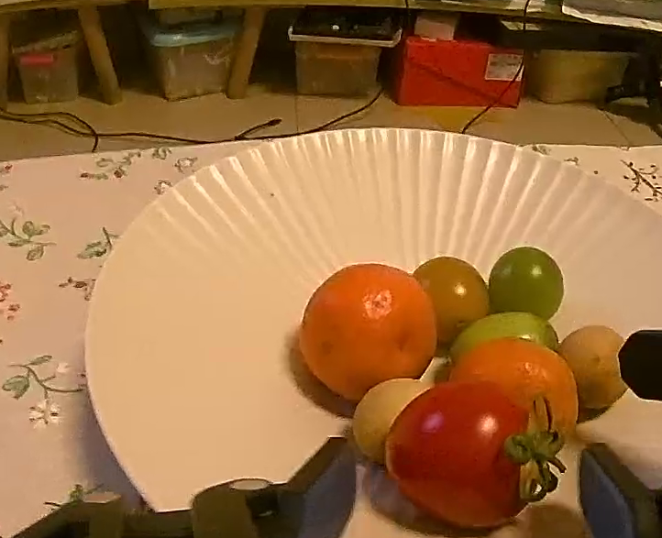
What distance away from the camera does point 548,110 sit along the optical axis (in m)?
1.190

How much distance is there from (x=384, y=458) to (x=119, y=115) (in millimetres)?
1054

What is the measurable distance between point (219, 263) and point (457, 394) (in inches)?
4.21

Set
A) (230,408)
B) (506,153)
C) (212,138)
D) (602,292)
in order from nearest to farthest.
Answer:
(230,408) → (602,292) → (506,153) → (212,138)

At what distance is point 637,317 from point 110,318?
174mm

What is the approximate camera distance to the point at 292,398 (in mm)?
206

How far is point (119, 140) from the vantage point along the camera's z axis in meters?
1.039

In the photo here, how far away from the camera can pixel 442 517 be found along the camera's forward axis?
153 mm

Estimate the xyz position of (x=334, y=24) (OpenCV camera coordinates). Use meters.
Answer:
(-0.006, -0.407, 1.096)

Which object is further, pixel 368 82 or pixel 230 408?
pixel 368 82

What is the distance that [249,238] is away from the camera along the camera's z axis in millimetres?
242

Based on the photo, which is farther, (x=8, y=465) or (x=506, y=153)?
(x=506, y=153)

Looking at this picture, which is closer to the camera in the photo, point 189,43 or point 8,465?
point 8,465

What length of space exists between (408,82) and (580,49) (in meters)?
0.329

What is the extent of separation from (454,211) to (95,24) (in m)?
0.983

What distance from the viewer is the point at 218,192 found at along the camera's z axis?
0.804ft

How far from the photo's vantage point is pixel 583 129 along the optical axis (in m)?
1.141

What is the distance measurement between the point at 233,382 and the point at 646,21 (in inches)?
43.98

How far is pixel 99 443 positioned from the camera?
0.202 metres

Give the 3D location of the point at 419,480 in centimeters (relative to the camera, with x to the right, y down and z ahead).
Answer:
(1.9, 4.9, 15.2)

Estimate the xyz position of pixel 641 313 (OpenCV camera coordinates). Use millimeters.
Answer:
(108, 15, 223)

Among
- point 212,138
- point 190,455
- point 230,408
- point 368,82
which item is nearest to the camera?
point 190,455

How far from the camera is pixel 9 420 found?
0.677 feet
